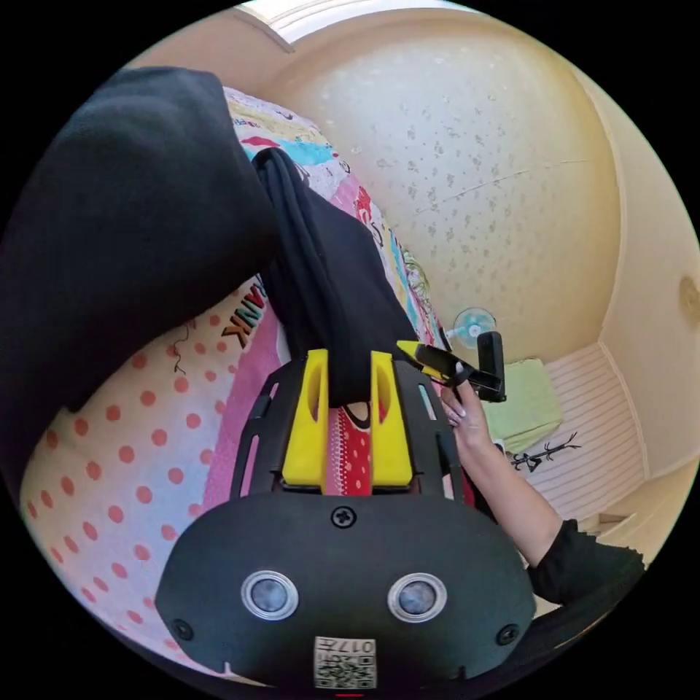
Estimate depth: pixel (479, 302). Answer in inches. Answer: The depth is 64.1 in.
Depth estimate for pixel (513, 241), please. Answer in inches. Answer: About 45.9 in.
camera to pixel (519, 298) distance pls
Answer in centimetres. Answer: Around 151.6 cm.
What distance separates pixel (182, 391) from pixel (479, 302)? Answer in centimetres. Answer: It's about 203.1 cm.
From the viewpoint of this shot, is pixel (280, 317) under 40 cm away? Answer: Yes
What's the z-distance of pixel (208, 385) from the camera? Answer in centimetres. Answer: Somewhere near 10.8 cm.
